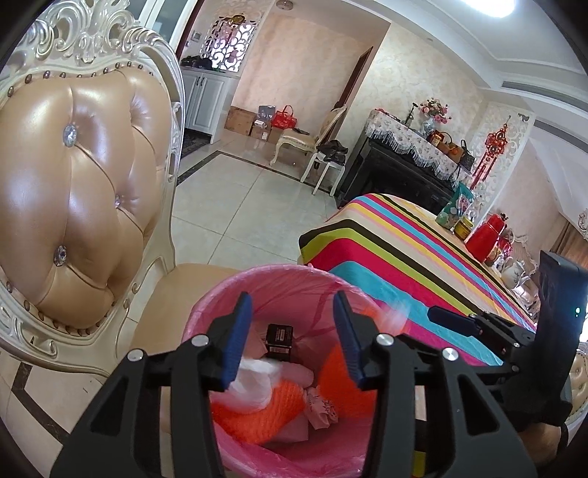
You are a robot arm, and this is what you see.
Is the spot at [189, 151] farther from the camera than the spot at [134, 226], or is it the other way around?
The spot at [189, 151].

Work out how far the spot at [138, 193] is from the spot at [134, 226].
Around 0.05 m.

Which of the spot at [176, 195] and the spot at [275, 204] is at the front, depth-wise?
The spot at [176, 195].

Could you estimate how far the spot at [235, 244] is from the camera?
Around 1.45 m.

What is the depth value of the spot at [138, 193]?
Around 0.29 m.

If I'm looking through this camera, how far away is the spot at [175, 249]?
Around 1.21 m.

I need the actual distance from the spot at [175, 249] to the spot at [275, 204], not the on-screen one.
Around 1.06 m.

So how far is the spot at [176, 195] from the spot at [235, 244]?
Around 0.68 m.

